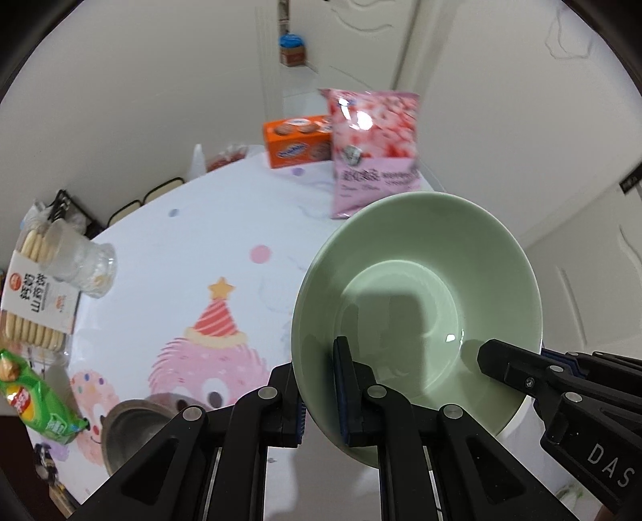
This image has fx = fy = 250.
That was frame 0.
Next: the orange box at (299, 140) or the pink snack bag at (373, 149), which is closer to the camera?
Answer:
the pink snack bag
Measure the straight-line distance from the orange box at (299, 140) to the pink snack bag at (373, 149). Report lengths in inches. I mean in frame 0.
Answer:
4.0 in
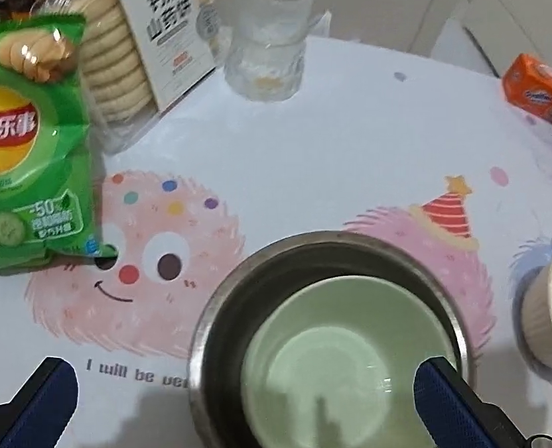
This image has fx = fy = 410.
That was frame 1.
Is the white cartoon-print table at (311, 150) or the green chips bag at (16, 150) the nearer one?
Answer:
the green chips bag
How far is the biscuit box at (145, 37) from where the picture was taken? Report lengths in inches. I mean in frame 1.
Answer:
11.8 in
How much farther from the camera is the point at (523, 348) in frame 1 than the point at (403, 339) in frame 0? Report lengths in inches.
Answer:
6.9 in
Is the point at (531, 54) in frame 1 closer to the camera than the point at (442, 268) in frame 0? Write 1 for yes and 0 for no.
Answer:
0
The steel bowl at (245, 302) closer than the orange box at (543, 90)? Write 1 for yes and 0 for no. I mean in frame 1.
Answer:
1
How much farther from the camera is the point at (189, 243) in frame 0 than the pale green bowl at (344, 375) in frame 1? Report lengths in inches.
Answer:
2.1 in
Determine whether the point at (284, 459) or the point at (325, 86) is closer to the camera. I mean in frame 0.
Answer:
the point at (284, 459)
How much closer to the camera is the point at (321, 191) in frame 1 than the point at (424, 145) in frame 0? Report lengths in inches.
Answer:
29.4 in
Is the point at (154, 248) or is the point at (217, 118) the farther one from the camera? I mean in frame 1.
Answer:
the point at (217, 118)
